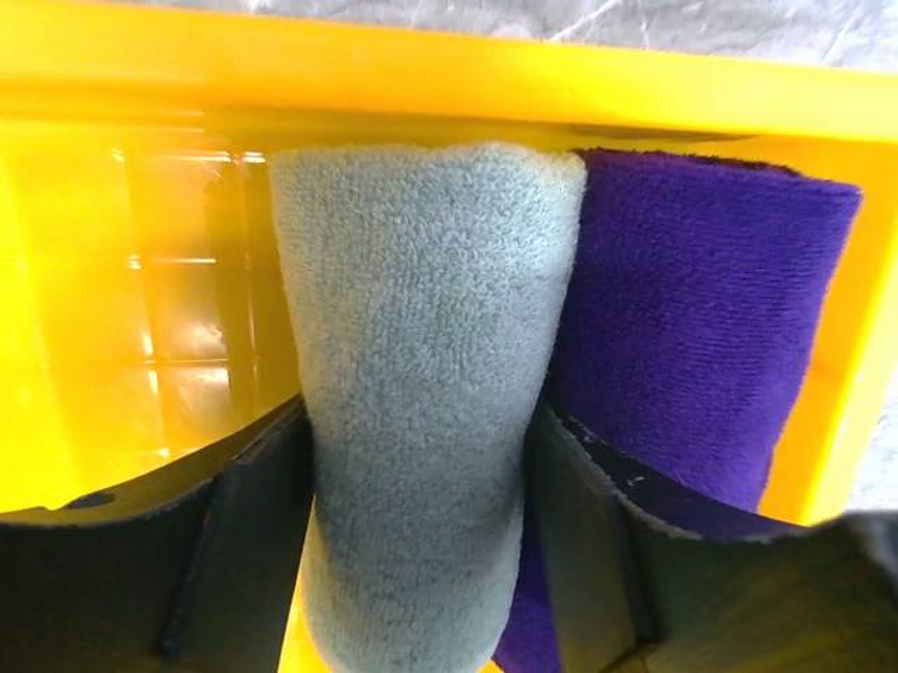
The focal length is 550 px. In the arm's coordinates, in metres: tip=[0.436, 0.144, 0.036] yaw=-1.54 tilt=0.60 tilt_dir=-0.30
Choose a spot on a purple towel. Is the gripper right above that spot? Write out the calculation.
Purple towel: at (709, 255)
Where the gripper would land: (425, 405)
Offset right in the picture ≈ 0.047 m
Offset up in the picture ≈ 0.047 m
Picture right, in the arm's axes = (cos(yaw), sin(yaw)) = (cos(-1.54), sin(-1.54)) = (0.031, -1.000)
Picture up, in the arm's axes = (-sin(yaw), cos(yaw)) = (1.000, 0.031)
Move = offset right * picture right + offset up * picture up = 0.047 * (0.031, -1.000) + 0.047 * (1.000, 0.031) = (0.048, -0.046) m
Target = tip + move = (0.436, 0.144) + (0.048, -0.046) = (0.484, 0.098) m
Length of the move = sqrt(0.048^2 + (-0.046)^2) = 0.066 m
Lined up (within 0.02 m)? 0.066 >= 0.02, so no
